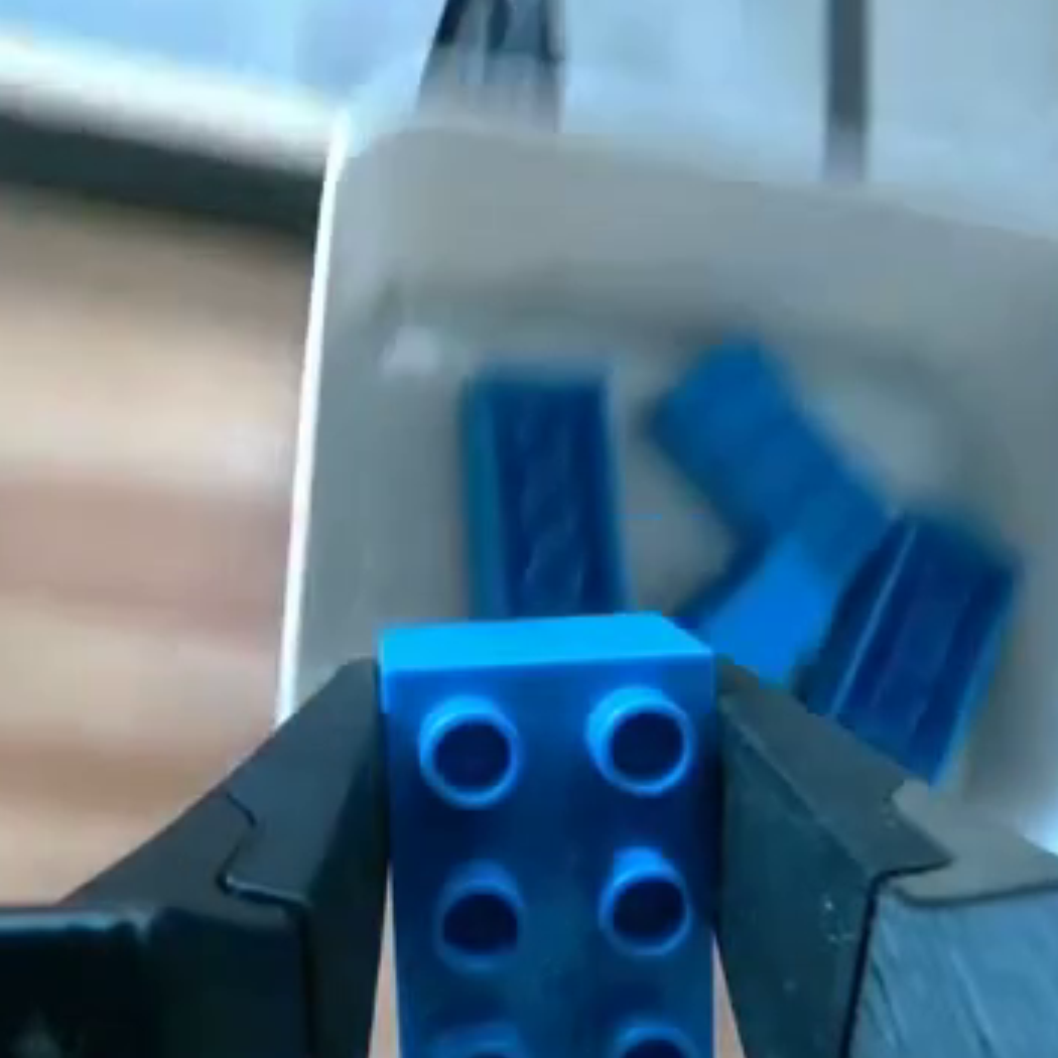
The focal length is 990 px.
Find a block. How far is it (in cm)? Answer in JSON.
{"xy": [536, 445], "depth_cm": 23.4}
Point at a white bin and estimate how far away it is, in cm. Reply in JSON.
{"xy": [1008, 346], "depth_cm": 25.3}
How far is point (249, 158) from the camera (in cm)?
24.1
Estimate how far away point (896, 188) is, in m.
0.206
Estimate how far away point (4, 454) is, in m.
0.230
